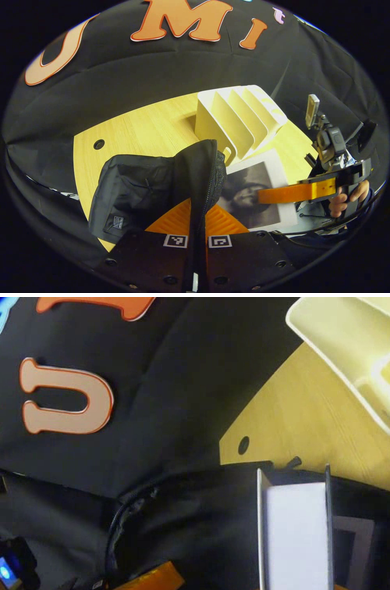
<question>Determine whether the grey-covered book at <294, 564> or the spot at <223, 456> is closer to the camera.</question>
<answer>That's the grey-covered book at <294, 564>.</answer>
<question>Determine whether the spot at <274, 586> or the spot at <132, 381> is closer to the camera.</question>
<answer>That's the spot at <274, 586>.</answer>
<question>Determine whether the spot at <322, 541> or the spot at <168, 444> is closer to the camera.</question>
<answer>That's the spot at <322, 541>.</answer>
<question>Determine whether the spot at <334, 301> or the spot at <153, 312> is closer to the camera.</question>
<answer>That's the spot at <334, 301>.</answer>
